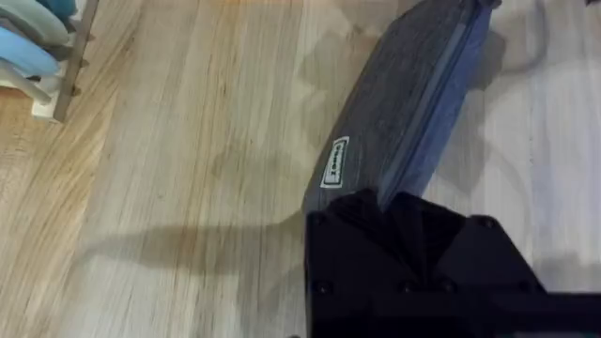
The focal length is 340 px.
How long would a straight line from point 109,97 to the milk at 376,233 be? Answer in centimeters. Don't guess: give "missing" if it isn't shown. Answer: missing
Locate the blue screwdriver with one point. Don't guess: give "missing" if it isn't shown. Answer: missing
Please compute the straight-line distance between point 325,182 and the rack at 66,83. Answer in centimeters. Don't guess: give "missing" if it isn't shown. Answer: Approx. 21.1 cm.
